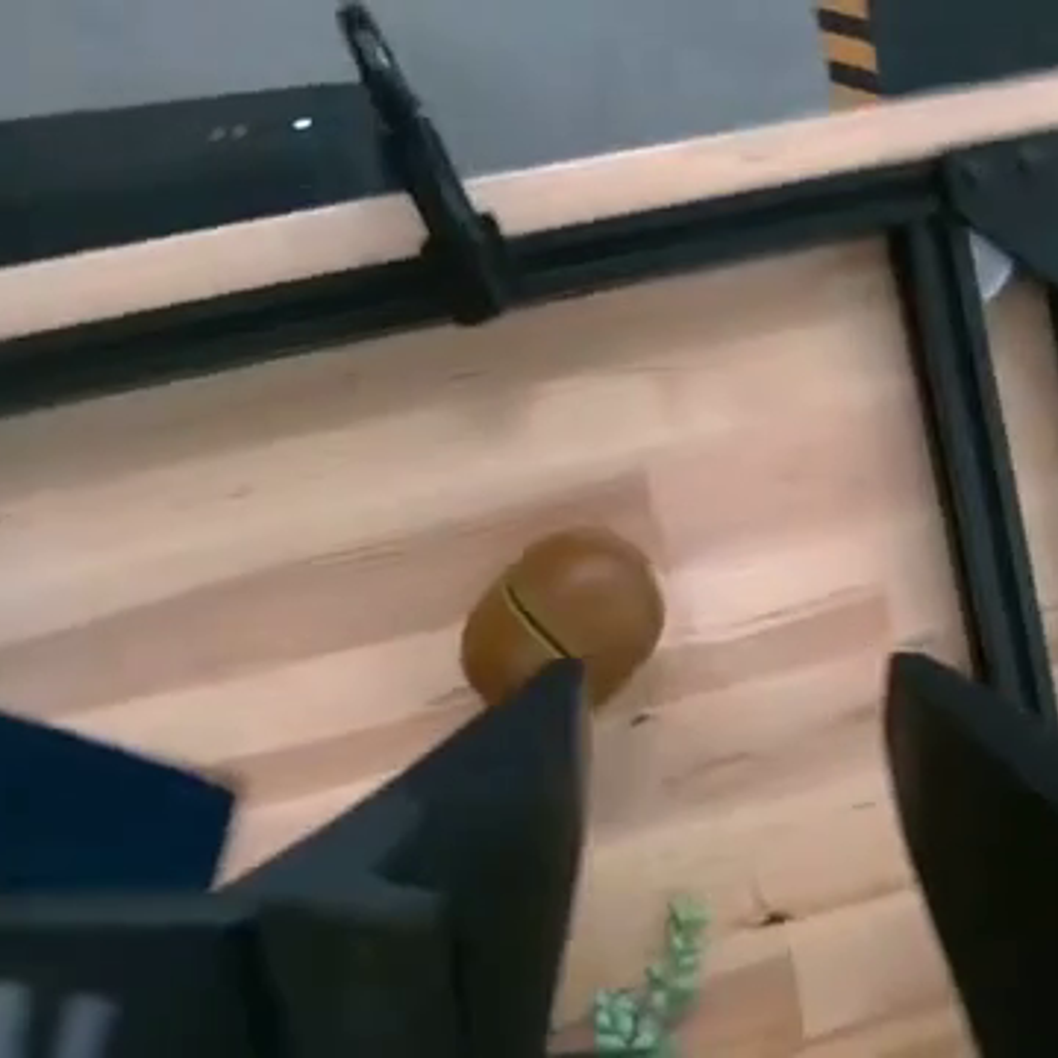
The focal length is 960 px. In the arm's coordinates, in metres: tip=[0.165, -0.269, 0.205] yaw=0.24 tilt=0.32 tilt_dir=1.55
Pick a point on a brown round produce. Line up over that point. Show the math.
Brown round produce: pixel (562, 615)
Spot straight below the gripper: (643, 563)
Gap right in the image: about -0.024 m
Gap up in the image: about -0.015 m
Image right, in the arm's axes = (cos(yaw), sin(yaw)) = (cos(0.24), sin(0.24)) = (0.971, 0.238)
Image up, in the arm's axes = (-sin(yaw), cos(yaw)) = (-0.238, 0.971)
Move = gap right * image right + gap up * image up = -0.024 * (0.971, 0.238) + (-0.015) * (-0.238, 0.971) = (-0.020, -0.020) m
Goal = tip + move = (0.165, -0.269) + (-0.020, -0.020) = (0.145, -0.289) m
Distance to move = sqrt((-0.020)^2 + (-0.020)^2) = 0.028 m
Lined up to begin with (within 0.02 m)? 0.028 >= 0.02, so no
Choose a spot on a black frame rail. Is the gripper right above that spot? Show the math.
Black frame rail: pixel (991, 442)
Spot straight below the gripper: (643, 563)
Gap right in the image: about 0.123 m
Gap up in the image: about 0.039 m
Image right, in the arm's axes = (cos(yaw), sin(yaw)) = (cos(0.24), sin(0.24)) = (0.971, 0.238)
Image up, in the arm's axes = (-sin(yaw), cos(yaw)) = (-0.238, 0.971)
Move = gap right * image right + gap up * image up = 0.123 * (0.971, 0.238) + 0.039 * (-0.238, 0.971) = (0.110, 0.067) m
Goal = tip + move = (0.165, -0.269) + (0.110, 0.067) = (0.275, -0.202) m
Distance to move = sqrt(0.110^2 + 0.067^2) = 0.129 m
Lined up (within 0.02 m)? 0.129 >= 0.02, so no
